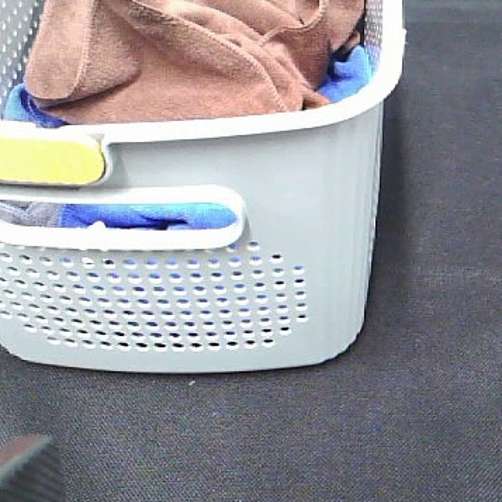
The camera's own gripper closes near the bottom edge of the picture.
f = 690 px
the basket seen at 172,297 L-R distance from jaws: 83 mm to the left
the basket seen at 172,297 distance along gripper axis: 238 mm
